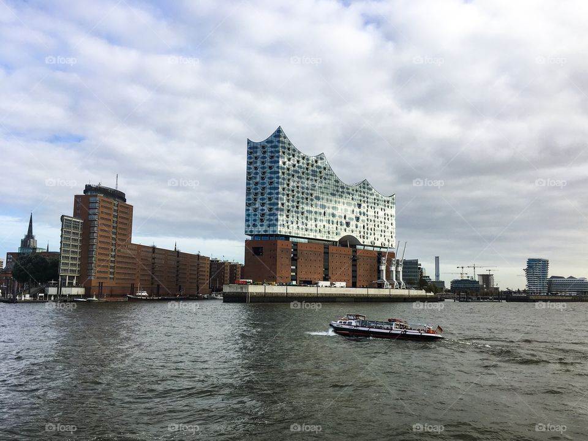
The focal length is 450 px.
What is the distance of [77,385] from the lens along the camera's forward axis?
2903cm

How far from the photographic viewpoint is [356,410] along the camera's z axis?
81.7 ft

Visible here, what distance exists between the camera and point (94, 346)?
44.9m

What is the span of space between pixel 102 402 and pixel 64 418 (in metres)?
2.72

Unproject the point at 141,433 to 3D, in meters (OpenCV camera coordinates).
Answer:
(-7.10, 9.89, 20.75)

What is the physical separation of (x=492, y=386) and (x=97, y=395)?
25720 mm

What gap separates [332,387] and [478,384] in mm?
10422

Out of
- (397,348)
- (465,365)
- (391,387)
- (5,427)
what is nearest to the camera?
(5,427)

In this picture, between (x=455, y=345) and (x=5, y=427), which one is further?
(x=455, y=345)

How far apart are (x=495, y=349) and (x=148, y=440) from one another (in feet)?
128

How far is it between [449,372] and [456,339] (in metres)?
22.6

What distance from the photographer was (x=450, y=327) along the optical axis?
7231 cm

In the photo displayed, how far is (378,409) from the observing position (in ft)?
82.3

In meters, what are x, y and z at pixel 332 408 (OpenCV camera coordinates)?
(2.17, 10.48, 24.92)

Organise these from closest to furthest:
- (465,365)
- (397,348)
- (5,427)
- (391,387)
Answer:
(5,427) → (391,387) → (465,365) → (397,348)

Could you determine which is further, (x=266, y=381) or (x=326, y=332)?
(x=326, y=332)

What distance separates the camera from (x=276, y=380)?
31203 mm

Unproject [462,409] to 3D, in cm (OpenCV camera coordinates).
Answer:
(946, 1063, 2512)

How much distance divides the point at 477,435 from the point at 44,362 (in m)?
32.9

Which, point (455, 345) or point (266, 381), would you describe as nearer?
point (266, 381)

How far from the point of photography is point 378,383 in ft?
102

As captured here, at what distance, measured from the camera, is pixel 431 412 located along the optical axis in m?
24.5

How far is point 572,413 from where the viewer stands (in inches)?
981
